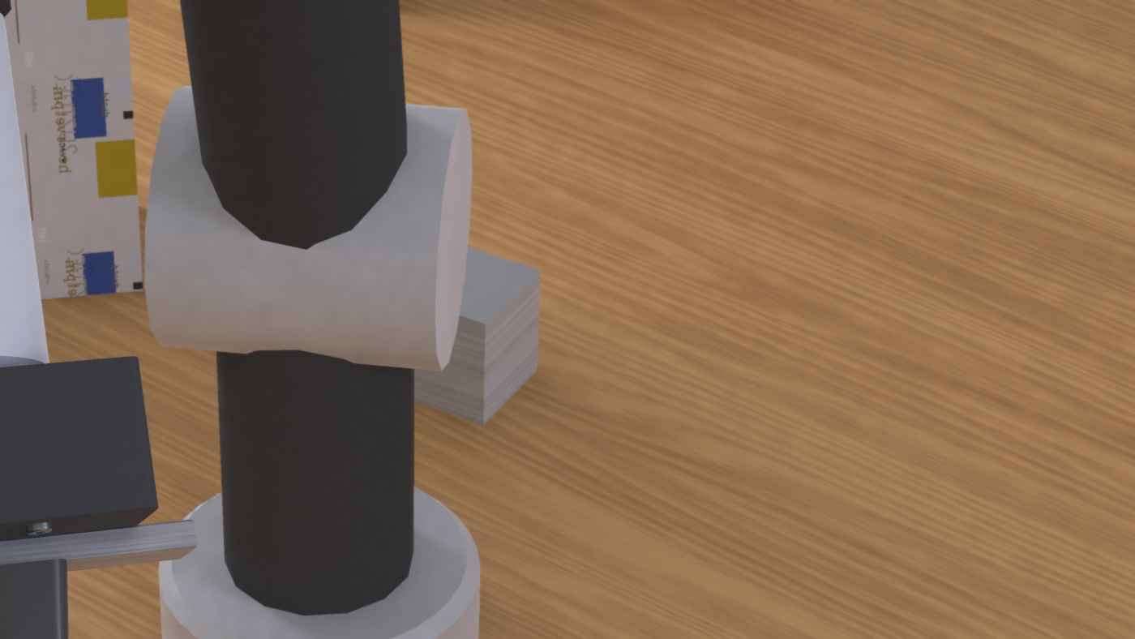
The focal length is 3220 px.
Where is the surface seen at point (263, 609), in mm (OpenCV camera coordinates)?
(-90, 86, 953)

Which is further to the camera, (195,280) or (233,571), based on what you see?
(233,571)

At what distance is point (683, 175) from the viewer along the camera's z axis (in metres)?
1.229

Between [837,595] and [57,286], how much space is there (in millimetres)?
310

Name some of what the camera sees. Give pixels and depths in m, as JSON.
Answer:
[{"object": "block", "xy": [487, 340], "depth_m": 1.074}]

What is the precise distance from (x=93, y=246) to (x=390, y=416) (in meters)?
0.249

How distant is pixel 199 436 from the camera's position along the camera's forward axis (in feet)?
3.550

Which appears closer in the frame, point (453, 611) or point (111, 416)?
point (111, 416)

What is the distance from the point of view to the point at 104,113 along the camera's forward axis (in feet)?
3.637

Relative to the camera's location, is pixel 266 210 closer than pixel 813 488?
Yes

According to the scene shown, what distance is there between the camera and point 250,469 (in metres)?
0.929

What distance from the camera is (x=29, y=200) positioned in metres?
1.122

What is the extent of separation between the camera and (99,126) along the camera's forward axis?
111.1 centimetres

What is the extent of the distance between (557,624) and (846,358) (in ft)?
0.593

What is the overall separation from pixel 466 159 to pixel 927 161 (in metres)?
0.365

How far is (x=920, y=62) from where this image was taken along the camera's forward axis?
4.287ft

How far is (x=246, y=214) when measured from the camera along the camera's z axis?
0.868 metres

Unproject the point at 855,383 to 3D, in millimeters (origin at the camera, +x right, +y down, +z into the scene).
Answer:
(100, 22, 1118)
